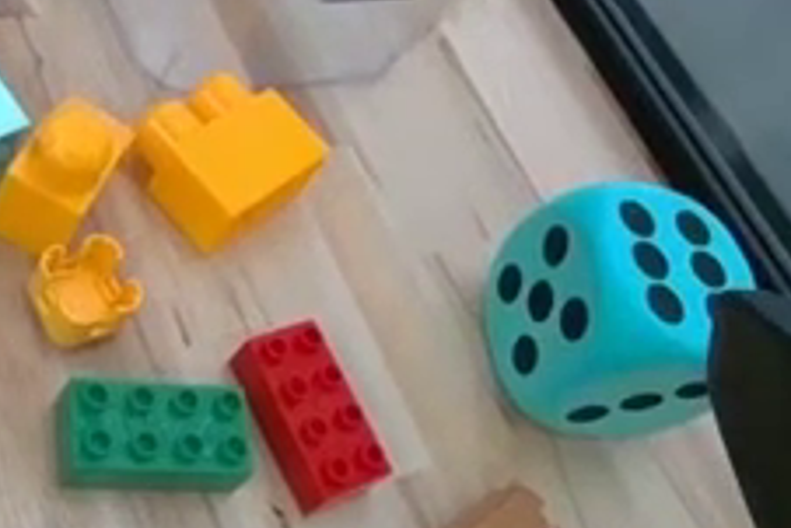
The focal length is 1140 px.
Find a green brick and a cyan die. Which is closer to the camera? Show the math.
Green brick: at (148, 431), depth: about 38.2 cm
Cyan die: at (607, 270), depth: about 43.6 cm
Compare the depths: 38.2 < 43.6
Answer: green brick
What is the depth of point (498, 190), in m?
0.56
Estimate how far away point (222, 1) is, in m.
0.55
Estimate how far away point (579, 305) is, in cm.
44.3
